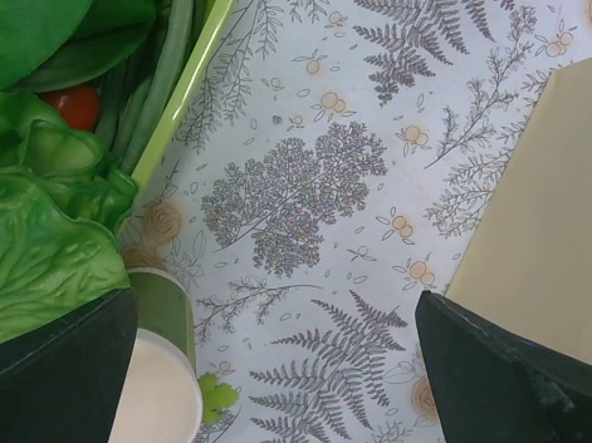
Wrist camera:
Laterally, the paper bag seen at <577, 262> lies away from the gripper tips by 13.7 centimeters right.
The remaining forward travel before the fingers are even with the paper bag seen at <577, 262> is 5.6 centimeters.
